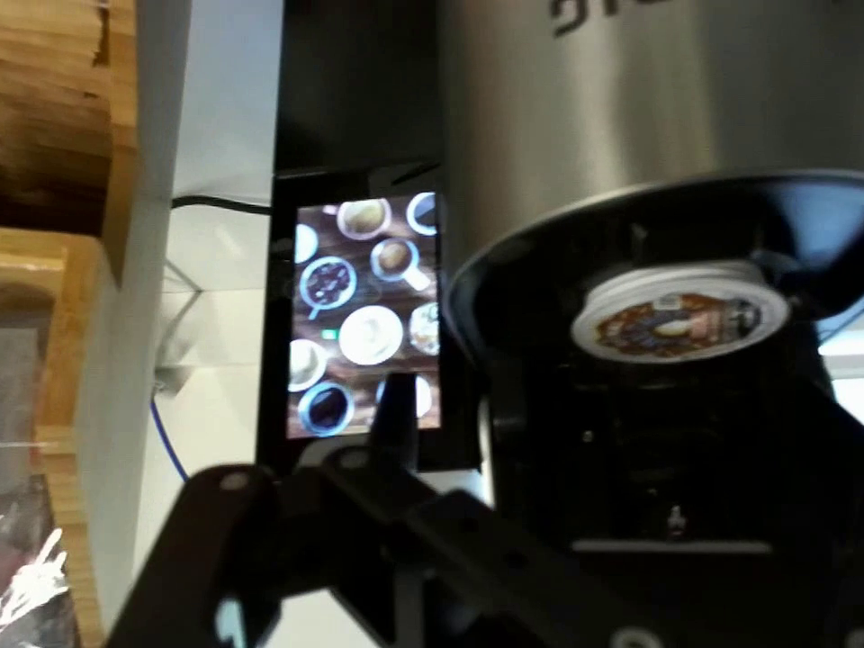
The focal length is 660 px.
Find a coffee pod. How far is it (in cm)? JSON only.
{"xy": [674, 313], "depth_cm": 15.9}
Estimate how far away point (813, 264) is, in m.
0.171
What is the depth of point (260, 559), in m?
0.105
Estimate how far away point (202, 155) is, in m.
0.598
